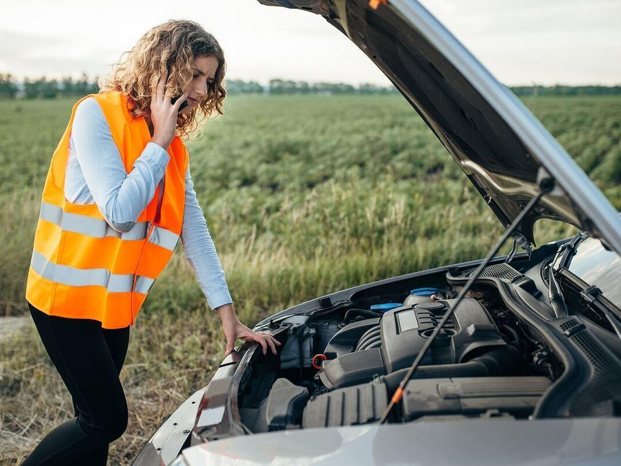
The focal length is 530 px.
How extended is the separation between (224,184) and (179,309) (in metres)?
9.15

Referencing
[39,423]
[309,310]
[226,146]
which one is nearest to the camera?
[309,310]

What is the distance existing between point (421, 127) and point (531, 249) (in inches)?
1032

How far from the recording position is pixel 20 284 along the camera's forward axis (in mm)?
5181

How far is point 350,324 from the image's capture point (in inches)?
94.4

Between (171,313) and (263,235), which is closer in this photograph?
(171,313)

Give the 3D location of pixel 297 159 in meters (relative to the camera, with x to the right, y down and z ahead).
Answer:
(-0.42, -2.49, 17.90)

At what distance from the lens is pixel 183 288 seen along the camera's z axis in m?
4.98

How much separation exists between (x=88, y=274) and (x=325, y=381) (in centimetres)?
97

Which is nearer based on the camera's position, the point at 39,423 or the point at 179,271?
the point at 39,423

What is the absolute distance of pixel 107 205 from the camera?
5.87 feet

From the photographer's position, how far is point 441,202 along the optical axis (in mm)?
8639

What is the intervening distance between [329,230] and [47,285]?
4080 mm

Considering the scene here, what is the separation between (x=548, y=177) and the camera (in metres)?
1.37

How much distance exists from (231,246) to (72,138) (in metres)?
4.52

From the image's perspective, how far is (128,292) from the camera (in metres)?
2.08

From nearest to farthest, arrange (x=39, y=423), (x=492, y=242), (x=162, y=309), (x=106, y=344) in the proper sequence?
1. (x=106, y=344)
2. (x=39, y=423)
3. (x=162, y=309)
4. (x=492, y=242)

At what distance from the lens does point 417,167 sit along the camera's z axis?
47.6 feet

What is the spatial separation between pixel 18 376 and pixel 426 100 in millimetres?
3418

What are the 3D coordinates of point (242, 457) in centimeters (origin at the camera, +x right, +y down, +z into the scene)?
(-18, 60, 143)

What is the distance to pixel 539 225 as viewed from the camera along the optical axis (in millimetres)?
6248

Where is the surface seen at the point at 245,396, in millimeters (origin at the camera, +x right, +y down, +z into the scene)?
(-236, 589, 1912)
